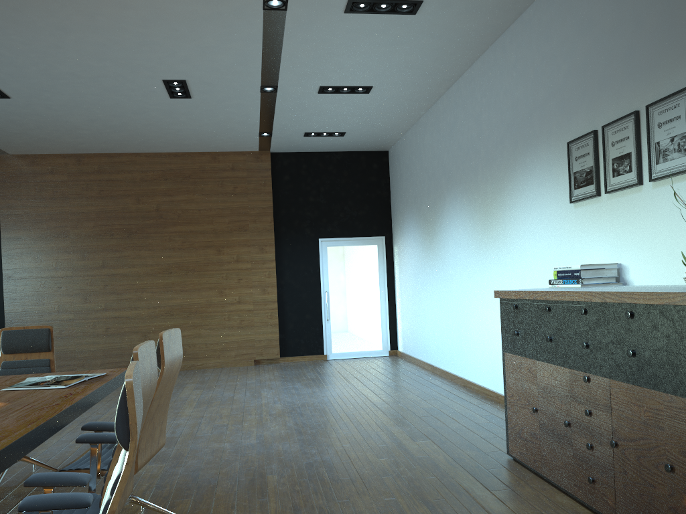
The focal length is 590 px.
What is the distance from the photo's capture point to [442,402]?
253 inches

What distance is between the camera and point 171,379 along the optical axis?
3.42 meters

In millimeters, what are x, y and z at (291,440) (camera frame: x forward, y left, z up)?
(5138, 444, -1355)

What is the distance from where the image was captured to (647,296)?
8.83 ft

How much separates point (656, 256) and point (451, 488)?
1.96 meters

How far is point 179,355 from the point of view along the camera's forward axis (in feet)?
11.4

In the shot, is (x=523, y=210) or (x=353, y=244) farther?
(x=353, y=244)

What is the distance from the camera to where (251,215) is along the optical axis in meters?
10.3

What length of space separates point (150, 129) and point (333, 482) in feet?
21.2

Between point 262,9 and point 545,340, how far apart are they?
11.8 feet

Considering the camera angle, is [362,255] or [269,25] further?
[362,255]

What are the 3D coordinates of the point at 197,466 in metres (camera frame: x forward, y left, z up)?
(4.50, 1.10, -1.38)

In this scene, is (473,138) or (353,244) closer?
(473,138)

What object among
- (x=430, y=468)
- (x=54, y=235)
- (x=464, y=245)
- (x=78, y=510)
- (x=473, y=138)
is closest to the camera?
(x=78, y=510)

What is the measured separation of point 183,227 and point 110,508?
8970 mm

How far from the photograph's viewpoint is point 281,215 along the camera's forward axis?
10.4 m

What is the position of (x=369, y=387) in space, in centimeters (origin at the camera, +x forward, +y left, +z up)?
(760, -34, -132)

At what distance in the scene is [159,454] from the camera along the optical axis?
489cm

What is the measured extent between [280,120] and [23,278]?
5055 millimetres

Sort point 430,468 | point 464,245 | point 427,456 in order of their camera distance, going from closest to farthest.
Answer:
point 430,468, point 427,456, point 464,245

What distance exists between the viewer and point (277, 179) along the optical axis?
34.3 feet

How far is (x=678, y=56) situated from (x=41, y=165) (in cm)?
938

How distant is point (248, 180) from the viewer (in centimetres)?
1027
